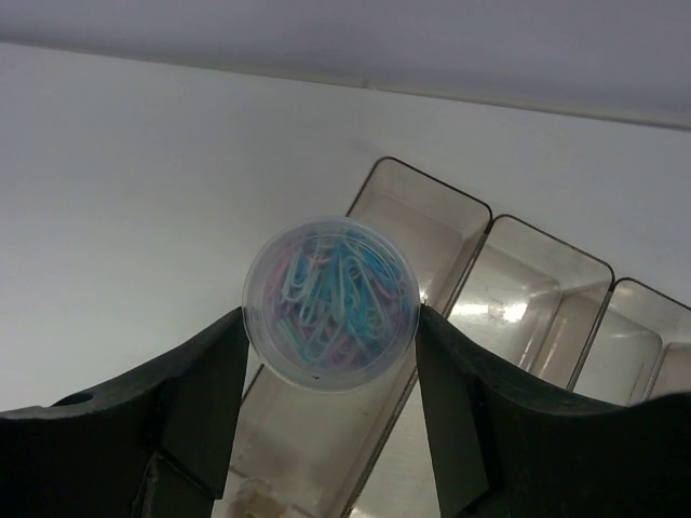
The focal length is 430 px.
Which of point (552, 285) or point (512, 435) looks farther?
point (552, 285)

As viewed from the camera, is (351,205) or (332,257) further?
(351,205)

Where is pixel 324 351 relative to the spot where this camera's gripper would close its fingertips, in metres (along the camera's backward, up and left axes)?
(-0.007, -0.013, 0.003)

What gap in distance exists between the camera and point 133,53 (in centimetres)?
34.9

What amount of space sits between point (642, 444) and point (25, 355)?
0.36 metres

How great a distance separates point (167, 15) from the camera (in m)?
0.31

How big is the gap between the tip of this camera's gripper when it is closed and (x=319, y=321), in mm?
13

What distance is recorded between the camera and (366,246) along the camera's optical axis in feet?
0.58

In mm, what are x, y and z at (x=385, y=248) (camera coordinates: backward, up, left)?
(-180, 6, -16)

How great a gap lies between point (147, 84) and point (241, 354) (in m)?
0.30

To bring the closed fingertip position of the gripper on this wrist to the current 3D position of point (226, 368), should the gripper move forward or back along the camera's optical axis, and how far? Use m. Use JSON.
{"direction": "back", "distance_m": 0.037}

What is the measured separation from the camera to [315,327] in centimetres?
15.9

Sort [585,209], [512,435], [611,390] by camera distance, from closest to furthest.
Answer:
1. [512,435]
2. [611,390]
3. [585,209]

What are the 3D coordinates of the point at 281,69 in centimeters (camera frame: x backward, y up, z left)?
(-34.5, 15.7, 5.4)

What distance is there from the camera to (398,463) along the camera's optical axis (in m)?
0.28

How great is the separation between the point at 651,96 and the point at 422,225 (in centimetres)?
19.7

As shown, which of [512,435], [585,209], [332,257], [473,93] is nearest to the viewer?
[512,435]

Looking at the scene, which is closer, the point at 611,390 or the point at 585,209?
the point at 611,390

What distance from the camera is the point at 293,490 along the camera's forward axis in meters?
0.28

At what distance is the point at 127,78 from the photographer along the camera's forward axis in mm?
340

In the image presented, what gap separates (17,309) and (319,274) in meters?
0.26

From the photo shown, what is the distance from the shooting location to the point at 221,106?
0.33 metres

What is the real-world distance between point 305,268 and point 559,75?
0.857 ft

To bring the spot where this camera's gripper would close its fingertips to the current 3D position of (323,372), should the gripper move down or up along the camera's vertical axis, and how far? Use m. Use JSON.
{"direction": "down", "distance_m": 0.020}

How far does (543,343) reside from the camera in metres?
0.30

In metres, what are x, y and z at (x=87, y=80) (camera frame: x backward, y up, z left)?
(-0.339, 0.146, 0.209)

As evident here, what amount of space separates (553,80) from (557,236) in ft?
0.38
